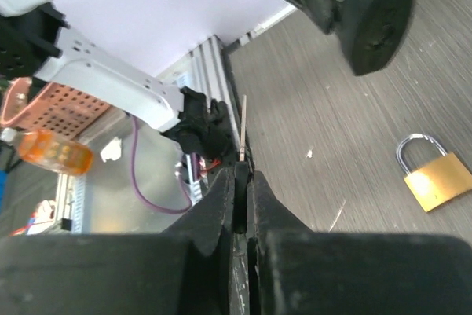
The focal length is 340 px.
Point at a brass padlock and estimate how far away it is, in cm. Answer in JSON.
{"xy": [441, 179], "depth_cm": 40.6}
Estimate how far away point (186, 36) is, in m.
0.818
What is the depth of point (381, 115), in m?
0.501
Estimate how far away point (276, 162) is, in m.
0.571
